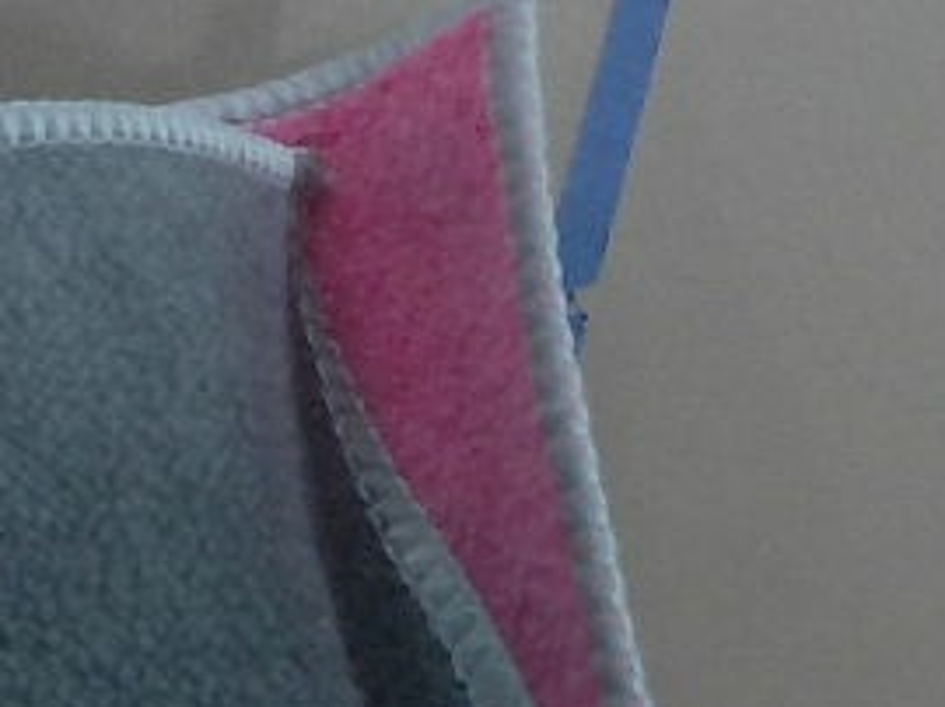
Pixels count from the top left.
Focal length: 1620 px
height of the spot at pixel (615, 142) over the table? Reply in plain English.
Relative to the table, the height of the spot at pixel (615, 142) is 0 cm.

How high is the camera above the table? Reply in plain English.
The lens's height over the table is 21 cm.

